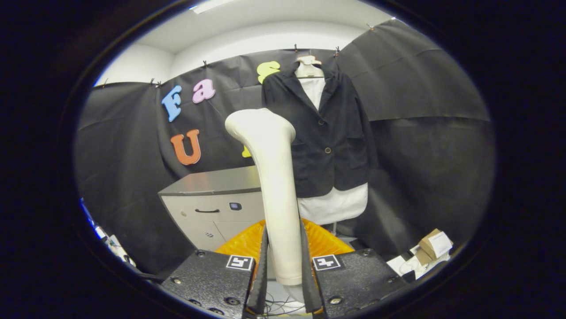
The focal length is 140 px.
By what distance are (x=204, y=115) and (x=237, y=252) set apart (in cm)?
108.0

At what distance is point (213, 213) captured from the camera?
47.2 cm

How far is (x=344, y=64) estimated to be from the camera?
2.451 feet

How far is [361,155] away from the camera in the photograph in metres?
0.532

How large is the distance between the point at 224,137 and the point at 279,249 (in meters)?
0.988

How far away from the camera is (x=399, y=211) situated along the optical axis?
2.262 ft

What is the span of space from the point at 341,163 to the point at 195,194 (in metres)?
0.587

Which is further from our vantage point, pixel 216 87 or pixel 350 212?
pixel 216 87

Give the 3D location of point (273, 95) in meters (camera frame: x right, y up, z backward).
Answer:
(-0.055, 0.300, -0.508)

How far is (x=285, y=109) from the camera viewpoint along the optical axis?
0.509 m

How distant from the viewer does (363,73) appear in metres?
0.629

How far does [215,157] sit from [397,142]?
3.973 ft

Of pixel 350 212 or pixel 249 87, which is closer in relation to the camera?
pixel 350 212

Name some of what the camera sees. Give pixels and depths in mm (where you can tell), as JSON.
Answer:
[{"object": "cream-white garment steamer", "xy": [274, 177]}, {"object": "white shirt", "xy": [334, 205], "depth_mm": 565}, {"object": "grey cabinet", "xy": [212, 200], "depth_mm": 457}, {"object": "dark jacket", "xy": [331, 132], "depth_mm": 523}]

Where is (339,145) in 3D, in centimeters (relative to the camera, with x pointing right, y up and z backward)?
(20.7, 7.3, -52.8)

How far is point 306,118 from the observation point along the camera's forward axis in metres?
0.513

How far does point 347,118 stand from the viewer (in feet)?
1.706

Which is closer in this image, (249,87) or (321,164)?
(321,164)
